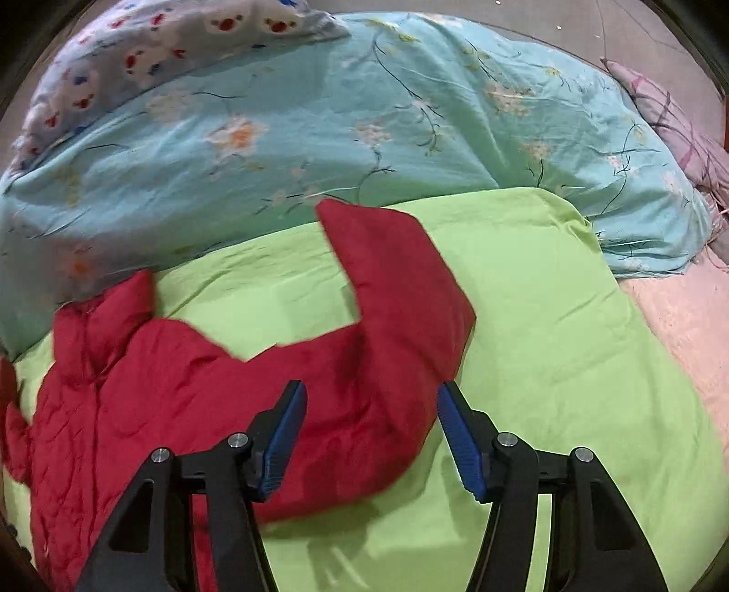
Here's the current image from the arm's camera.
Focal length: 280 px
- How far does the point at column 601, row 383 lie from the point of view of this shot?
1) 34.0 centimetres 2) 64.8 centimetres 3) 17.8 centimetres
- 3) 17.8 centimetres
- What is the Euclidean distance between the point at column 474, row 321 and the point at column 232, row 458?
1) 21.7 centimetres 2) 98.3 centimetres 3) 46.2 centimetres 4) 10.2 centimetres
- 1) 21.7 centimetres
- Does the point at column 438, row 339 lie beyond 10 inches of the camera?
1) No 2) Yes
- 1) No
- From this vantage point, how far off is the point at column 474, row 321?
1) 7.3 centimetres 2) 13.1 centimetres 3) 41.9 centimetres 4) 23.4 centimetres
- 4) 23.4 centimetres
